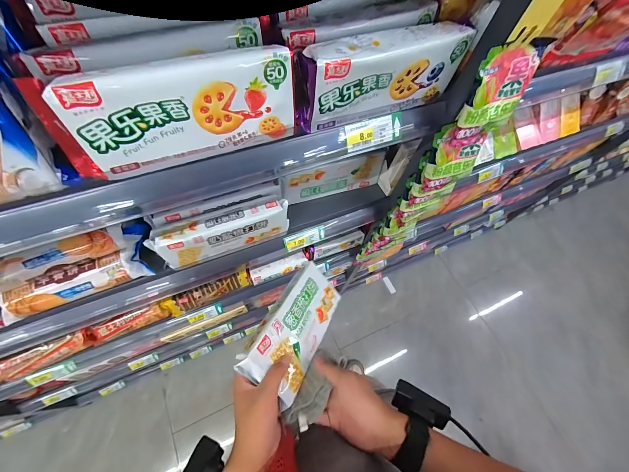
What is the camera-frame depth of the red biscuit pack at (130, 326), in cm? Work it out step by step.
Edges: (89, 338), (167, 307)
True size across the line of sight ~ 20.9 cm
Size in the image = sqrt((167 - 89)**2 + (338 - 307)**2) = 84 px
Focal length ~ 280 px
Distance = focal length * true size / size in the image = 280 * 20.9 / 84 = 69.7 cm
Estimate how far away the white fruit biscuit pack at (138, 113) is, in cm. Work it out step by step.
Edges: (32, 110), (293, 75)
True size across the line of sight ~ 28.3 cm
Size in the image = sqrt((293 - 32)**2 + (110 - 75)**2) = 263 px
Distance = focal length * true size / size in the image = 280 * 28.3 / 263 = 30.1 cm
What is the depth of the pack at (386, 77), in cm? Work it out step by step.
Edges: (302, 86), (468, 49)
True size across the line of sight ~ 21.4 cm
Size in the image = sqrt((468 - 302)**2 + (86 - 49)**2) = 170 px
Distance = focal length * true size / size in the image = 280 * 21.4 / 170 = 35.2 cm
